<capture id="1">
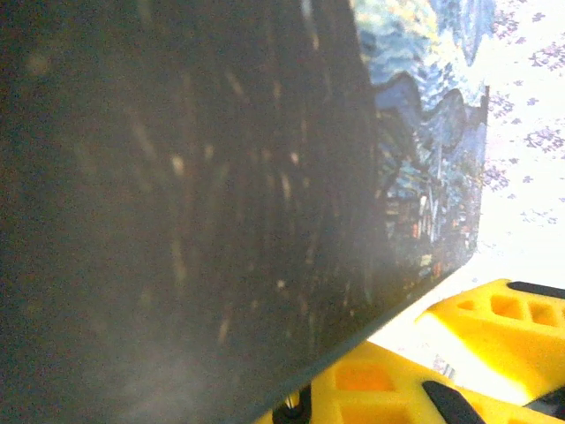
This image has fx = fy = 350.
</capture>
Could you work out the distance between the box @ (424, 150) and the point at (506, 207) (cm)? 57.9
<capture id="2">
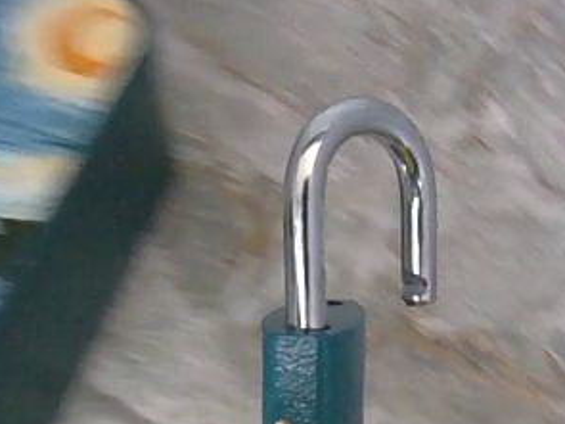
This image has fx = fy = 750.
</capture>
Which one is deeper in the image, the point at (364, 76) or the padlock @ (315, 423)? point at (364, 76)
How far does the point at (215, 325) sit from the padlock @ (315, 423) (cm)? 16.0
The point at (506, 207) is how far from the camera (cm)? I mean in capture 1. 55.3
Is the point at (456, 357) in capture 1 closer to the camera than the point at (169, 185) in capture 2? Yes
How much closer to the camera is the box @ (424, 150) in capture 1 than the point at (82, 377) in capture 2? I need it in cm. 15.3
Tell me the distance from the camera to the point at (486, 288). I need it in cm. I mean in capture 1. 13.7
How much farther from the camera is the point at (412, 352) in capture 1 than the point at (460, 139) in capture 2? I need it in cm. 11.2
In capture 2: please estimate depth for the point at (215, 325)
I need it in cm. 23.4
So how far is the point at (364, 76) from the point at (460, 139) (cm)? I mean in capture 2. 4.1
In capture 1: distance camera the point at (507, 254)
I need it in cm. 56.2
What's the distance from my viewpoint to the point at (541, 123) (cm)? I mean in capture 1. 50.9
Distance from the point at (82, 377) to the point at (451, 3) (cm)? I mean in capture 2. 18.8
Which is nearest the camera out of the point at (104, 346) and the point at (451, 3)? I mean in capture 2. point at (104, 346)
